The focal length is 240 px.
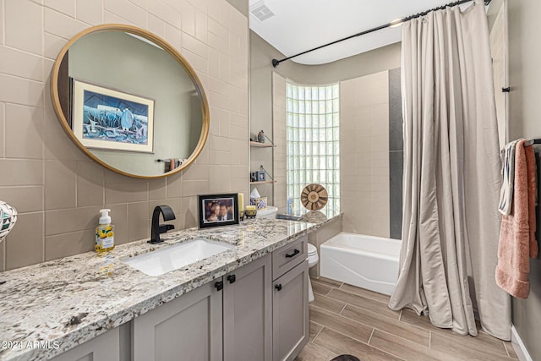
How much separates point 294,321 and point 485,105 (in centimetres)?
201

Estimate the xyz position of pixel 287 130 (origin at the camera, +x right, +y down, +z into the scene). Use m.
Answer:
(0.23, -0.66, 3.17)

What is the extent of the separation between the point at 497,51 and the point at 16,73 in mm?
2976

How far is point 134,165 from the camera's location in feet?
3.76

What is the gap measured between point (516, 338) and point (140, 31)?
2.88 metres

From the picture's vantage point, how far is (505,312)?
5.39 ft

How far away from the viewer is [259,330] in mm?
1096

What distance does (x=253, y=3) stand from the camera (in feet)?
6.96

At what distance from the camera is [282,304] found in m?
1.25

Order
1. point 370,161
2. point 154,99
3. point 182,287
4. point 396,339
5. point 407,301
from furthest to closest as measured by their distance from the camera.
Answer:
point 370,161 > point 407,301 > point 396,339 > point 154,99 > point 182,287

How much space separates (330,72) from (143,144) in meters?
2.87

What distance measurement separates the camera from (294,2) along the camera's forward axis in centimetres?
211

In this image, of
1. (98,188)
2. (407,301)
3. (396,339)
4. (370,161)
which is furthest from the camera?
(370,161)

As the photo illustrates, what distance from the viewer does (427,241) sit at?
6.29 ft

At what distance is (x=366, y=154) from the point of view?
9.94 ft

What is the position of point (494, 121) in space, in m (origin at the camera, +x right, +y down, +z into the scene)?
(1.59, -0.42, 1.68)

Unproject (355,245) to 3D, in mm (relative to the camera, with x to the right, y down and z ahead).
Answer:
(1078, 826, 3018)

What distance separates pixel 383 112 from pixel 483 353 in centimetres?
238

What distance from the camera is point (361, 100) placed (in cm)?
305

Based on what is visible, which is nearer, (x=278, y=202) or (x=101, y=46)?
(x=101, y=46)

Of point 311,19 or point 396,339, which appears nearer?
point 396,339

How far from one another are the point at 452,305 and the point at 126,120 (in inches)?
98.9

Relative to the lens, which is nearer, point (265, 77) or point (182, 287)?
point (182, 287)
